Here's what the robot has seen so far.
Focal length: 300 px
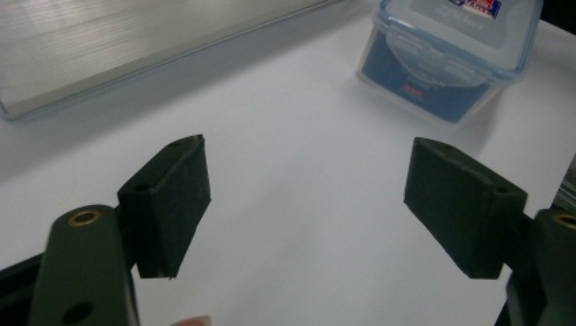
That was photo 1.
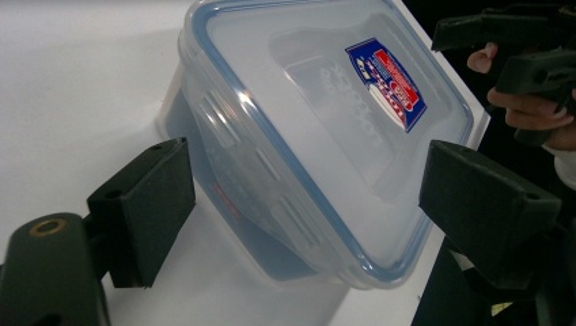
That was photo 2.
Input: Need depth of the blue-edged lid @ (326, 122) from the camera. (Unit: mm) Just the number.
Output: 114
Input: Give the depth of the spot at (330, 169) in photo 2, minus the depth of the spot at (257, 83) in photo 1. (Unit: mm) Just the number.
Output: -161
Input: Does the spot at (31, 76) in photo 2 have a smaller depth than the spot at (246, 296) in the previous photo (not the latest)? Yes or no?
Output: yes
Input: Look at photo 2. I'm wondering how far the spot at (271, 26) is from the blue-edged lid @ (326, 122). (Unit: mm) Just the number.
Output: 46
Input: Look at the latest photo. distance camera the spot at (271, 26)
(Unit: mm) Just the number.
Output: 119
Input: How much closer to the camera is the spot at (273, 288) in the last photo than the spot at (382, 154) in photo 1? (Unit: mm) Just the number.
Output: 94
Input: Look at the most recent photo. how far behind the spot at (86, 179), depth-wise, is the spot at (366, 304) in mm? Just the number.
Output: 56
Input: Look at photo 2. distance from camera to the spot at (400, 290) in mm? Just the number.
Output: 198
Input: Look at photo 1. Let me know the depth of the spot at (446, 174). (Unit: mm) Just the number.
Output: 91
